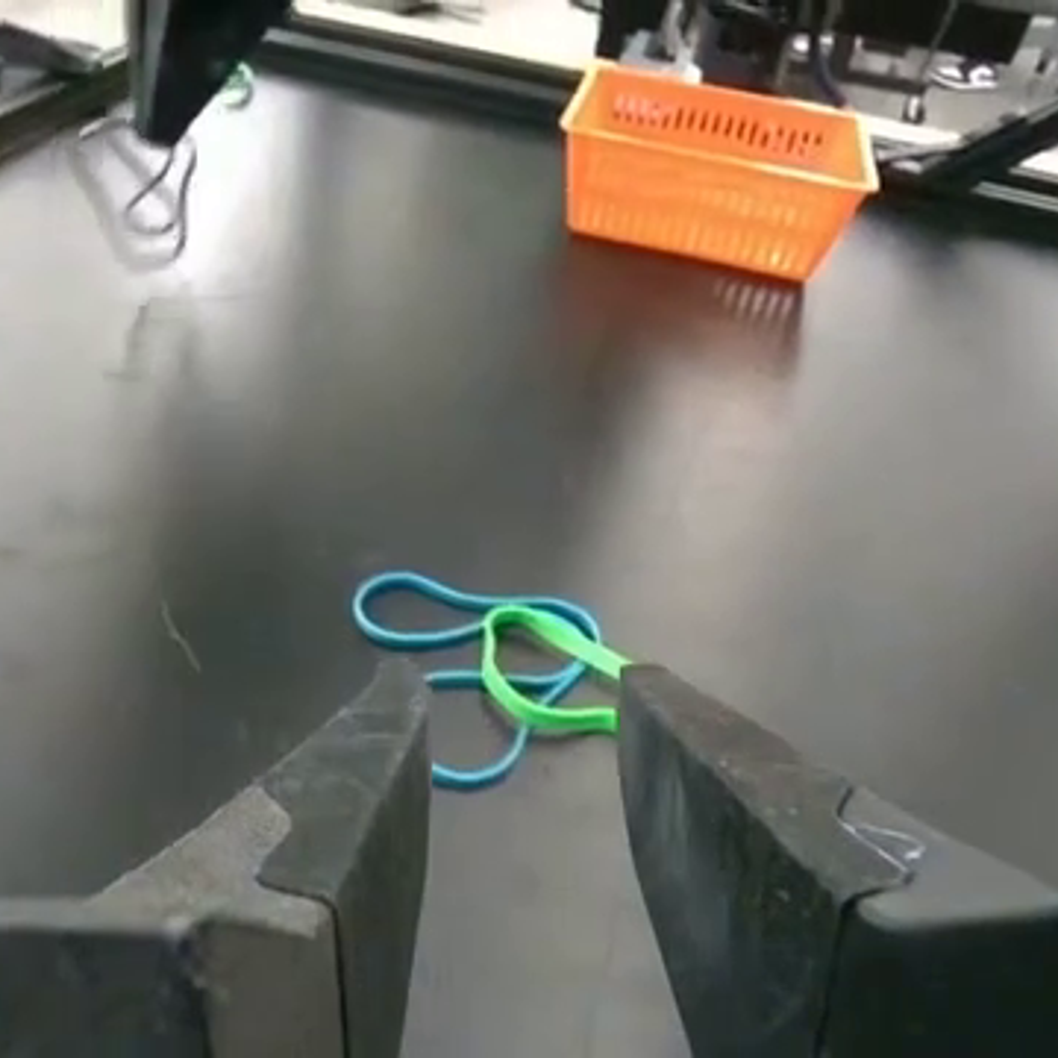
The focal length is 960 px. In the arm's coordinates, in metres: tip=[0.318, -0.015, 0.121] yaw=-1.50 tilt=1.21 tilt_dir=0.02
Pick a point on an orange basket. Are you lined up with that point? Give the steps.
Orange basket: pixel (721, 174)
Spot straight below the gripper: below the picture
Error right in the picture ≈ 0.128 m
Error up in the picture ≈ 0.379 m
Picture right, in the arm's axes = (cos(yaw), sin(yaw)) = (cos(-1.50), sin(-1.50)) = (0.071, -0.997)
Picture up, in the arm's axes = (-sin(yaw), cos(yaw)) = (0.997, 0.071)
Move = error right * picture right + error up * picture up = 0.128 * (0.071, -0.997) + 0.379 * (0.997, 0.071) = (0.387, -0.101) m
Goal = tip + move = (0.318, -0.015) + (0.387, -0.101) = (0.705, -0.116) m
Distance to move = sqrt(0.387^2 + (-0.101)^2) = 0.400 m
Lined up (within 0.02 m)? 0.400 >= 0.02, so no
